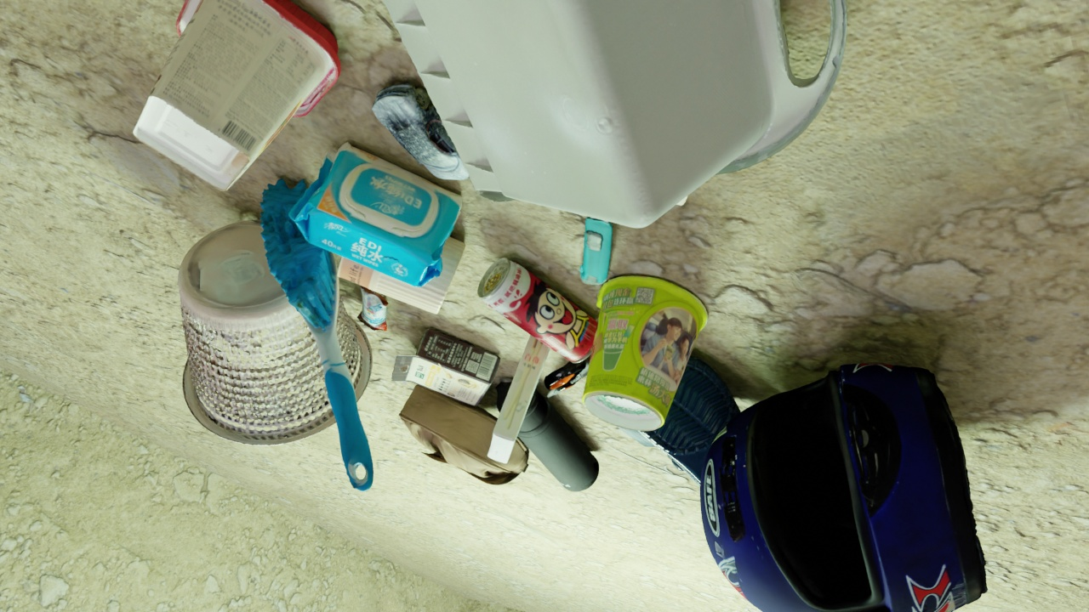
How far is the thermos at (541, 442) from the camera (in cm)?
113.8
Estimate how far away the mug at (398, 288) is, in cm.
79.8
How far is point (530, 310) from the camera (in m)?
0.788
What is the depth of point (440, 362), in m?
1.018
